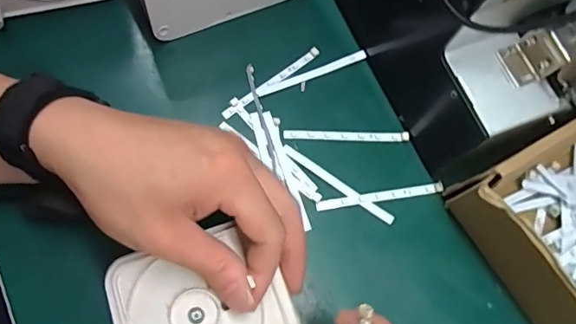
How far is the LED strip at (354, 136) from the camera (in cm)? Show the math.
Edge pixels: (283, 136), (409, 137)
Physical span ≈ 9.1 cm
Span in the image = √((409 − 283)² + (137 − 136)²) = 126 px
Focal length ≈ 490 px
Depth = focal length × physical span / span in the image = 490 × 9.1 / 126 = 35.4 cm
